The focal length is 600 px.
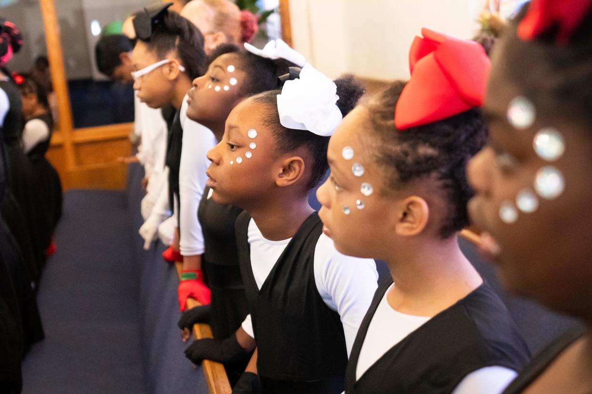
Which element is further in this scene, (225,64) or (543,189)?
(225,64)

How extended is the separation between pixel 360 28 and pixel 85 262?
2.53 meters

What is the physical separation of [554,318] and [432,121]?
0.67 meters

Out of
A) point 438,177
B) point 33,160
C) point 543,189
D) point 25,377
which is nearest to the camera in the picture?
point 543,189

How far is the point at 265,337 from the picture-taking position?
1.23 m

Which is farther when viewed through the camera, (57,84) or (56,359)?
(57,84)

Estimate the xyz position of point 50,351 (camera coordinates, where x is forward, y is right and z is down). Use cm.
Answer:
(263, -107, 68)

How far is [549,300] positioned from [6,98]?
2770 mm

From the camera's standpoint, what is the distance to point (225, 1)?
97.2 inches

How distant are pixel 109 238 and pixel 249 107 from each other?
121 inches

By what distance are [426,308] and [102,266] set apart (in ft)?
10.0

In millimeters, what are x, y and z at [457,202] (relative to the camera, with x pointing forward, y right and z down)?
(813, 219, 8)

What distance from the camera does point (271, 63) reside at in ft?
5.25

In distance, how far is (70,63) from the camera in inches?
204

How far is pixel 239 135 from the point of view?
1.21 meters

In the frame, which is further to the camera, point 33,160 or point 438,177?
point 33,160

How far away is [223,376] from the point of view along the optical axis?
55.1 inches

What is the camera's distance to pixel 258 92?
1587mm

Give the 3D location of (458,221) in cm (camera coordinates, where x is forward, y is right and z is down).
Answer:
(83, 22, 3)

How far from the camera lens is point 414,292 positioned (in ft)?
2.78

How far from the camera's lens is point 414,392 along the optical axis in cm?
79

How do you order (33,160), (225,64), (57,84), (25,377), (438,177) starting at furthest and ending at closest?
(57,84) > (33,160) > (25,377) > (225,64) > (438,177)

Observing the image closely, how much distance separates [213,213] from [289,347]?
54 centimetres
